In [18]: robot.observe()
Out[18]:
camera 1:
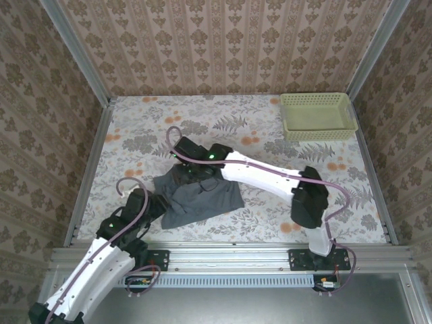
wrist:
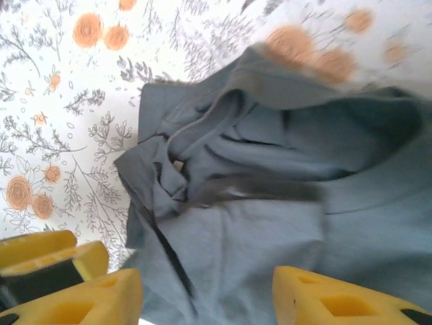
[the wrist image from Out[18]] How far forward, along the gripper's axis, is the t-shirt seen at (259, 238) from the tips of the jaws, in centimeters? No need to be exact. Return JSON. {"answer_cm": 8}
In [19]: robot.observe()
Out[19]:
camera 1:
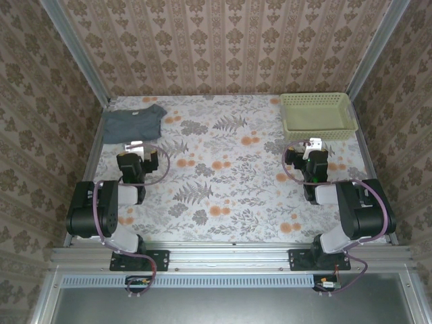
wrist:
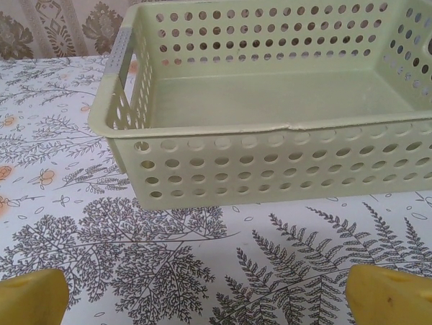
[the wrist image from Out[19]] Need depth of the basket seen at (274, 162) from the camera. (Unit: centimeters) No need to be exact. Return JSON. {"answer_cm": 17}
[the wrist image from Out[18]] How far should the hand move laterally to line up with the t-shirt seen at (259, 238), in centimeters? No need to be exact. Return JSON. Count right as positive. {"right_cm": 4}
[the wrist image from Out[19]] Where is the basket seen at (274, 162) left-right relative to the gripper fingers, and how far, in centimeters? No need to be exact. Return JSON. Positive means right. {"right_cm": 4}
